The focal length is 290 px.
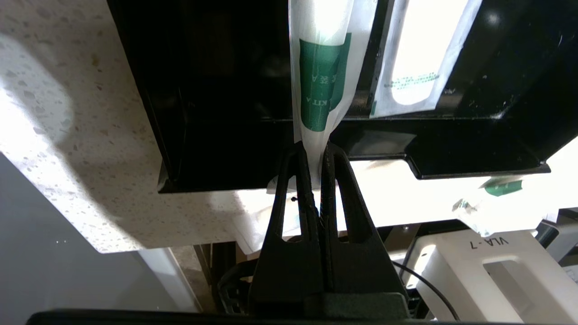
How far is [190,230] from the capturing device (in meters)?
0.255

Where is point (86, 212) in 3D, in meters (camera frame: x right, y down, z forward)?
(-0.148, 0.034, 0.215)

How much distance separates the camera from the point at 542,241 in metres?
0.473

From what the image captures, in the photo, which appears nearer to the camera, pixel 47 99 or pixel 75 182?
pixel 47 99

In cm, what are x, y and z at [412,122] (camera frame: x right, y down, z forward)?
(7.2, -2.6, 17.0)

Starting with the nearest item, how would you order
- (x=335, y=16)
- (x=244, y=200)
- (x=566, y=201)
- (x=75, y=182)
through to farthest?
(x=335, y=16), (x=75, y=182), (x=244, y=200), (x=566, y=201)

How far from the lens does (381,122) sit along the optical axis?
0.169 metres

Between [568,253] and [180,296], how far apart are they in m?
1.005

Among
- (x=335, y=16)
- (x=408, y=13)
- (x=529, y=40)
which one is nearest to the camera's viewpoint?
(x=335, y=16)

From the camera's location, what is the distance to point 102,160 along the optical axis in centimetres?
17.8

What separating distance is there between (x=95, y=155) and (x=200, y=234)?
0.118 meters

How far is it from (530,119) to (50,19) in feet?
0.793

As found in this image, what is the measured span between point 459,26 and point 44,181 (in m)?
0.247

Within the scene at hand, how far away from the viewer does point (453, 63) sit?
0.144 meters

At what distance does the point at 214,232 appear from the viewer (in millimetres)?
263

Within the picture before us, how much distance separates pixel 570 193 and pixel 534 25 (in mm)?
277

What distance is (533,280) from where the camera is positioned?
40.4 centimetres

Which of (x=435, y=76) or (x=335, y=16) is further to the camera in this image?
(x=435, y=76)

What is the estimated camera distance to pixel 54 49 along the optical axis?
0.418 feet

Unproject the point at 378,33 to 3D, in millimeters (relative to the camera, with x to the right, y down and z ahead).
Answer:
(41, -61, 133)

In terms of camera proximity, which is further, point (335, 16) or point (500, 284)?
point (500, 284)

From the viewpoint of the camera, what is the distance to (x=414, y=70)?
0.143 metres

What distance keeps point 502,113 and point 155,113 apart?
0.632 ft
